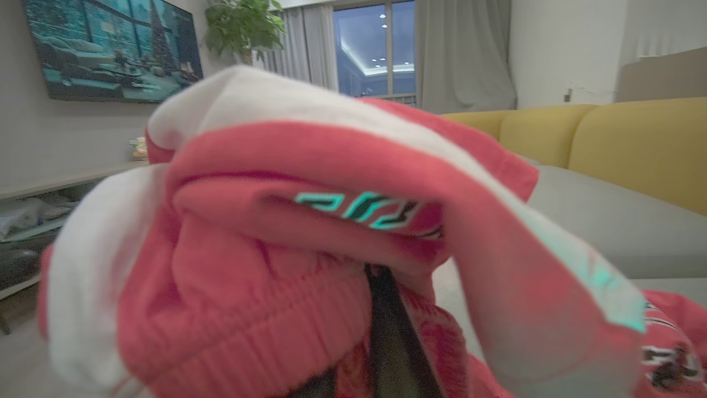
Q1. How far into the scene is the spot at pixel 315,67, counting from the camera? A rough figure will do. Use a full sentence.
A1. The spot at pixel 315,67 is at a depth of 353 cm.

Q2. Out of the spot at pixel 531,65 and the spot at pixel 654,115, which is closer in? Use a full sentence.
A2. Weighing the spot at pixel 531,65 against the spot at pixel 654,115 for camera distance, the nearer is the spot at pixel 654,115.

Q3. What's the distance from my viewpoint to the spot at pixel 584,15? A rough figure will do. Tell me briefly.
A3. The spot at pixel 584,15 sits 180 cm from the camera.

